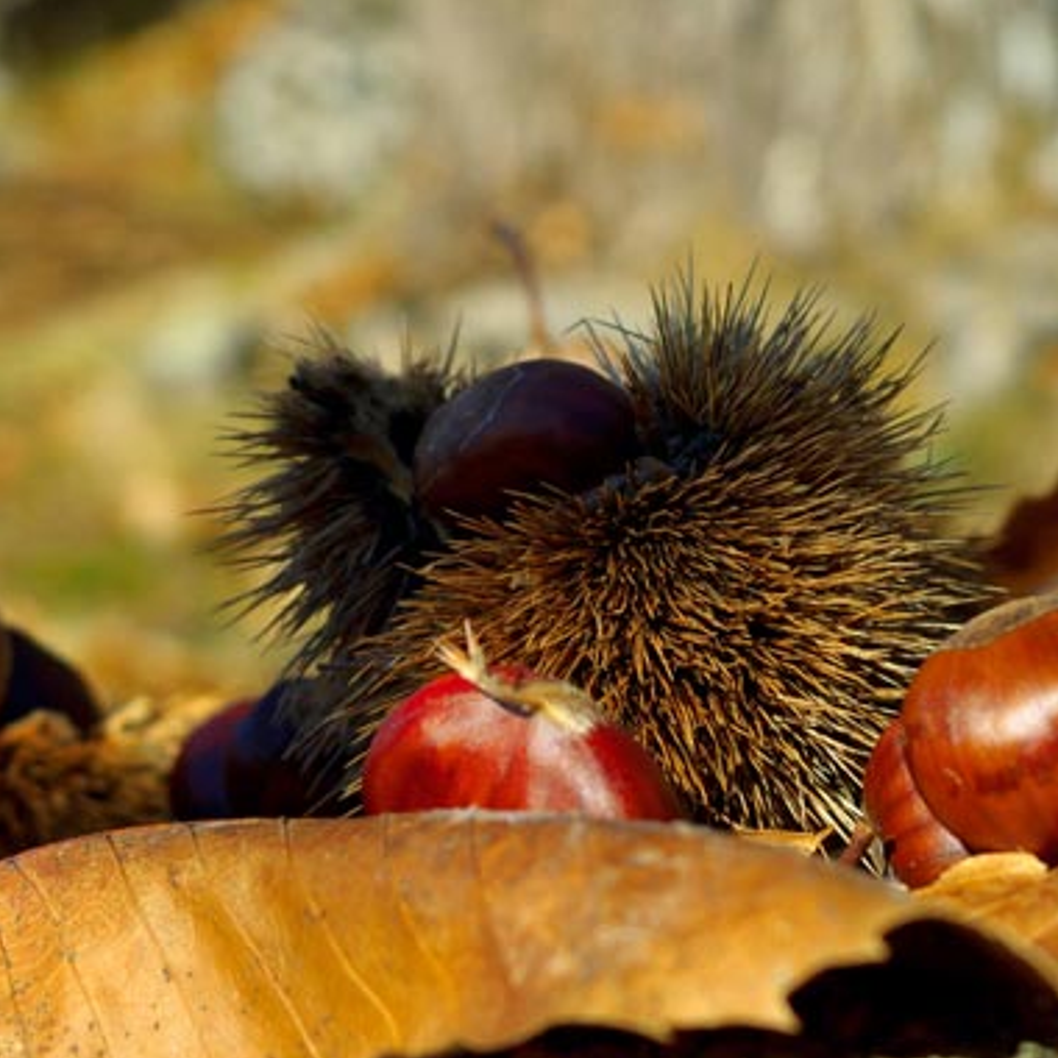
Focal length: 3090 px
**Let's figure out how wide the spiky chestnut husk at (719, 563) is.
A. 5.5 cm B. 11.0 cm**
A

